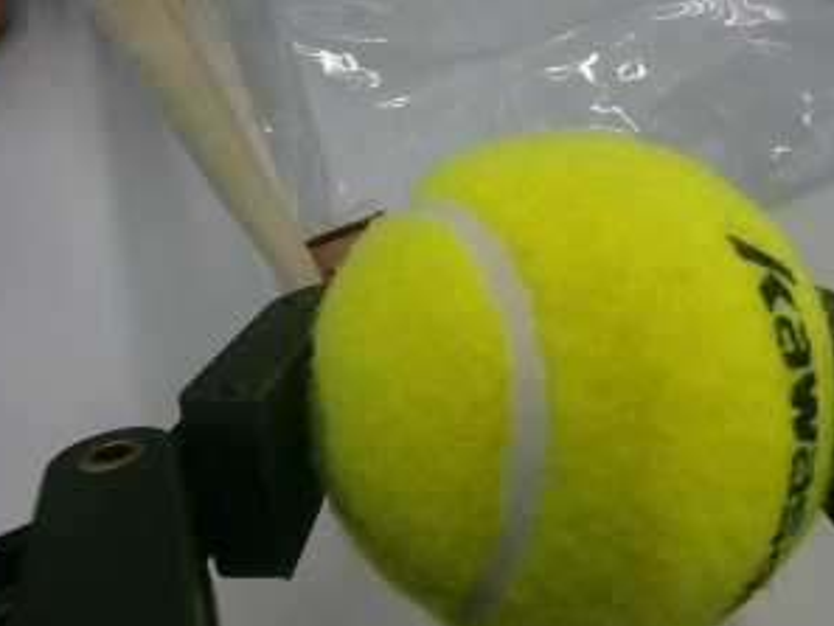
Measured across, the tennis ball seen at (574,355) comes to 51 mm.
